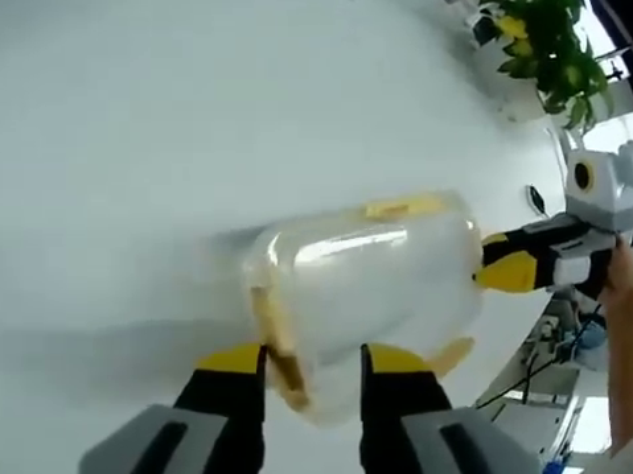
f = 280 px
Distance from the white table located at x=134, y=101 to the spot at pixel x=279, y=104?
0.117 m

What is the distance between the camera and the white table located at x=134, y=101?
0.149 m

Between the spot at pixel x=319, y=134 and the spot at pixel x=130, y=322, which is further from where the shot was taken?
The spot at pixel x=319, y=134

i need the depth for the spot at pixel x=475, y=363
0.315 m

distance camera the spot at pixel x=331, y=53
0.244 m

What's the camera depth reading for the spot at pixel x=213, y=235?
0.174 m

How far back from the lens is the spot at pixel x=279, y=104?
0.208 m

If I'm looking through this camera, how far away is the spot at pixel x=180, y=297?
0.158 m

